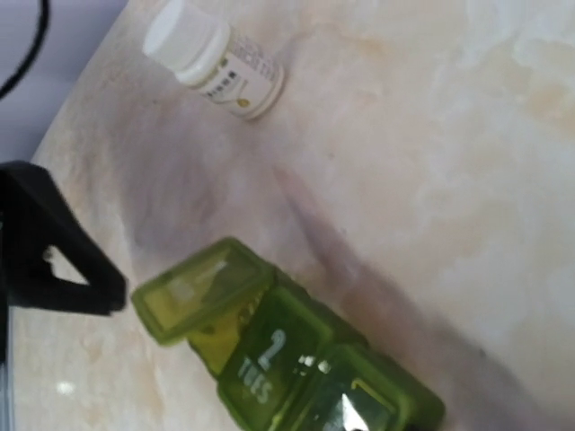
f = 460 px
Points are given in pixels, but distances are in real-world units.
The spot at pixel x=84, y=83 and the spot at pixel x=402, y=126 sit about 447 mm from each other.
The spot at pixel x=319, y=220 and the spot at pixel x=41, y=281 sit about 131 mm from each other.
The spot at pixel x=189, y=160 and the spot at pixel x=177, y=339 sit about 139 mm from each other.
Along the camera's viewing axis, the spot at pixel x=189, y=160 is 245 mm out.
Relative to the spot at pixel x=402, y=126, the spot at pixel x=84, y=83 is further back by 337 mm.
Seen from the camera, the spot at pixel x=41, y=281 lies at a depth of 195 mm.
